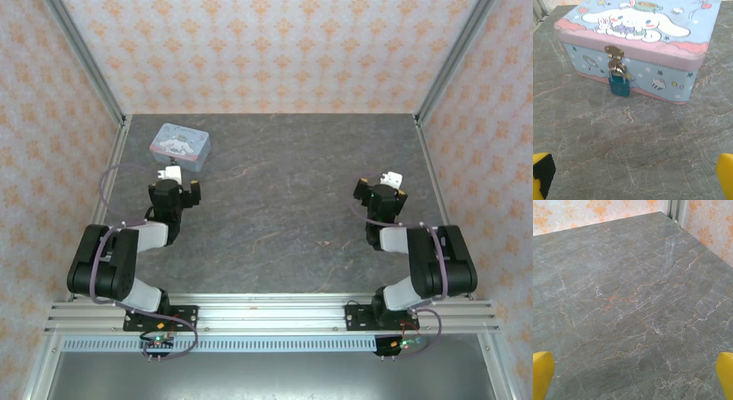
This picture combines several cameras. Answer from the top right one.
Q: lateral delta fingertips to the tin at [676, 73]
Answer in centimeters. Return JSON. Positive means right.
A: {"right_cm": 4.0}
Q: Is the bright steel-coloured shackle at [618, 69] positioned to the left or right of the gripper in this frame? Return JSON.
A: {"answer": "left"}
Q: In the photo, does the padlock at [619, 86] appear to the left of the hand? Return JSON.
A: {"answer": true}
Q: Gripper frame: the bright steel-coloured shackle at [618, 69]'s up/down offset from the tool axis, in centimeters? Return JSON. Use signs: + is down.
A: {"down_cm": -2.3}
